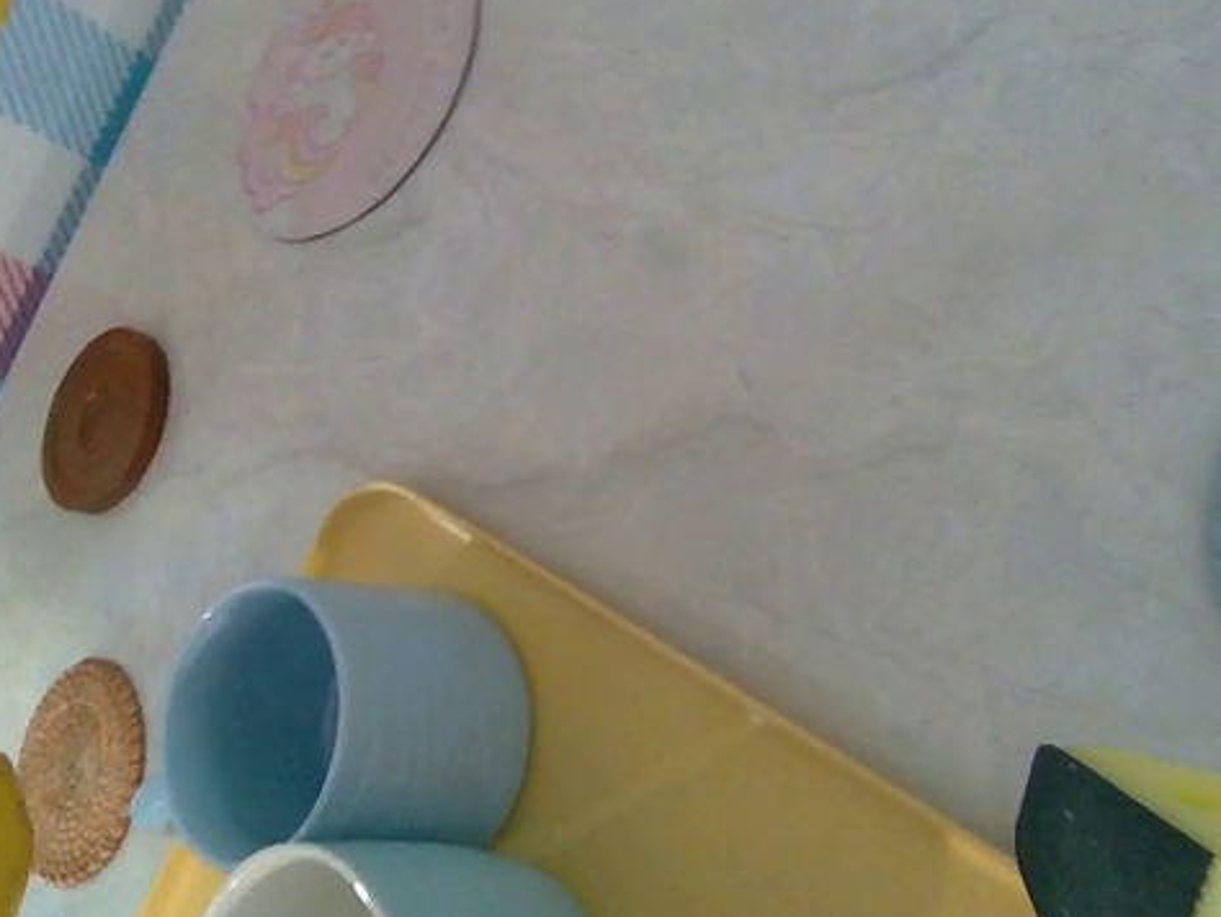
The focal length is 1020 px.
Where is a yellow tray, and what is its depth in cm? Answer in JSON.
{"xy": [758, 879], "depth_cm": 29.0}
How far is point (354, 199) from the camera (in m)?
0.502
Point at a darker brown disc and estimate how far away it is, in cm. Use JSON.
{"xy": [104, 423], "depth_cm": 57.2}
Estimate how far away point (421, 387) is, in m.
0.436
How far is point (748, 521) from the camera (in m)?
0.327
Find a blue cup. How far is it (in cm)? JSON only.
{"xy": [356, 725], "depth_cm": 29.1}
